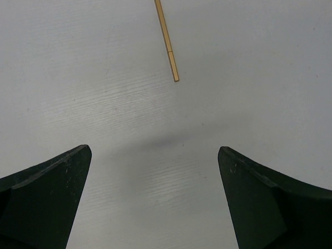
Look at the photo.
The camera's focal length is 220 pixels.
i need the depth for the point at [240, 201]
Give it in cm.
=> About 11.0 centimeters
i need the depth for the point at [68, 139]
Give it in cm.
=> About 27.9 centimeters
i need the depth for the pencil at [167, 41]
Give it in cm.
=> About 29.0 centimeters
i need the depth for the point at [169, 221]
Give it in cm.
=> About 29.3 centimeters
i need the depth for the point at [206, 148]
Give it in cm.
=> About 29.8 centimeters
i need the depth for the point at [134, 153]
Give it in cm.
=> About 28.8 centimeters
